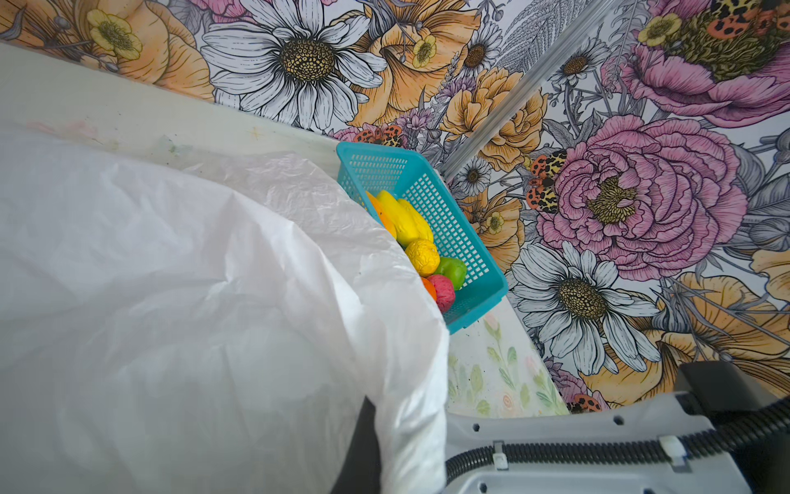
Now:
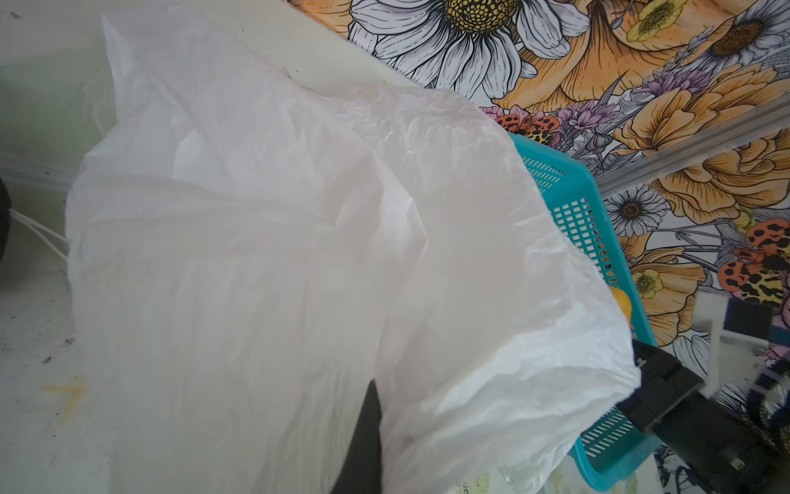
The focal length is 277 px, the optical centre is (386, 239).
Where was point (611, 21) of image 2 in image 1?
[399, 58]
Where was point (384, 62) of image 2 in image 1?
[252, 113]
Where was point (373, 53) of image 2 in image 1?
[240, 108]
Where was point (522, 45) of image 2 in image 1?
[349, 82]
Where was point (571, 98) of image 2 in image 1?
[400, 110]
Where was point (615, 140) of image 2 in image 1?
[443, 131]
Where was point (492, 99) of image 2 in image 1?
[346, 122]
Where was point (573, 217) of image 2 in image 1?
[422, 189]
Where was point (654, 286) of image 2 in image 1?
[499, 222]
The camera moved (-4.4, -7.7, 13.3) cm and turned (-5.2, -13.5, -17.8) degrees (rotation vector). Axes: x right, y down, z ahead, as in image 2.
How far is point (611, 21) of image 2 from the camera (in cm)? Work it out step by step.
Same point in image 1: (399, 58)
Lens distortion: small, but non-square pixels can throw off triangulation
Depth by eye: about 39.4 cm
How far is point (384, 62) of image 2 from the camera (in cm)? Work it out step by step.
Same point in image 1: (252, 113)
Lens distortion: small, but non-square pixels can throw off triangulation
Depth by eye: about 45.7 cm
